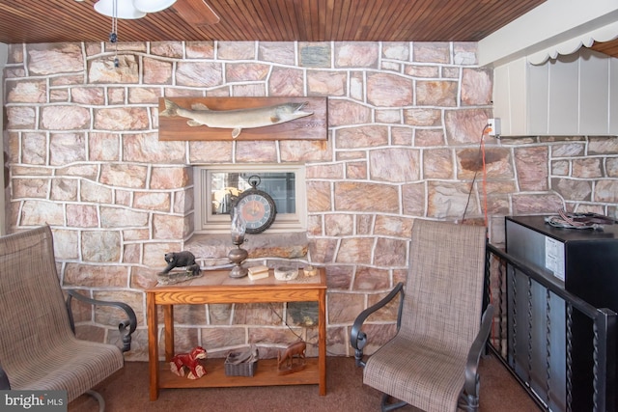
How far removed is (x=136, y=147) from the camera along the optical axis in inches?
108

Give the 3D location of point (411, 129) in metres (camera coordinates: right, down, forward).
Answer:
(0.72, -0.53, 2.76)

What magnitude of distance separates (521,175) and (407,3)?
1499mm

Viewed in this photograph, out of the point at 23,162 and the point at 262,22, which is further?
the point at 23,162

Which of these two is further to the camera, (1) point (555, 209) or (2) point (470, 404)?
(1) point (555, 209)

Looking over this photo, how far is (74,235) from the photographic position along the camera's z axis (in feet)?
9.08

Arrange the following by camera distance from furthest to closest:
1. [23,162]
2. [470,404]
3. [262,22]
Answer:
[23,162], [262,22], [470,404]

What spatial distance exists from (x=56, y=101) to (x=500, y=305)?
335 cm

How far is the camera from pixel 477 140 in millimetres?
2771

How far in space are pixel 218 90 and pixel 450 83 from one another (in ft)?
5.30

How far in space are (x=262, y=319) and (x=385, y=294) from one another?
2.95 feet

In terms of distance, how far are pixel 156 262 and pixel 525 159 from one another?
2703 mm

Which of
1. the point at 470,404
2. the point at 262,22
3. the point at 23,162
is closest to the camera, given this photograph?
the point at 470,404

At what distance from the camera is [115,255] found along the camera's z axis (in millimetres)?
2775

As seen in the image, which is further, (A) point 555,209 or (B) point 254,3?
(A) point 555,209

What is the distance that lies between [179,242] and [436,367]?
1.82 meters

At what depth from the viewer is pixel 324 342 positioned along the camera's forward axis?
2354 mm

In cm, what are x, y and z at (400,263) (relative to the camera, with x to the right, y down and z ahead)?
(65, 41, 281)

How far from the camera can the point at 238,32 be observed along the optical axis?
250 cm

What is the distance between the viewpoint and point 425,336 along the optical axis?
2.38 m

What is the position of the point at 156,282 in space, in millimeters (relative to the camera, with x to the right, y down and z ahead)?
(-951, 477, 2467)

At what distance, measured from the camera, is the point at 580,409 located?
6.75 feet

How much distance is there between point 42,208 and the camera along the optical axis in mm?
2758
